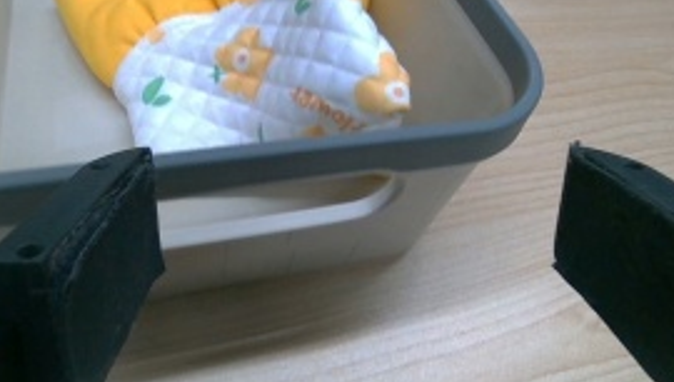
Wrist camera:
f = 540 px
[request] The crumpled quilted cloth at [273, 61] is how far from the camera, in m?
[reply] ~0.21 metres
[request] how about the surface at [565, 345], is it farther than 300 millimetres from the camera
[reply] No
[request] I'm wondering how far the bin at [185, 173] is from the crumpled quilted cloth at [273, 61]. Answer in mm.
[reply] ~94 millimetres
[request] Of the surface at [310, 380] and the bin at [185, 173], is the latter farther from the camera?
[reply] No
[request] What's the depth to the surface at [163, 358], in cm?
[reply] ~19 centimetres
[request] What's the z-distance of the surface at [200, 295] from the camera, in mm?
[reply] ~203 millimetres
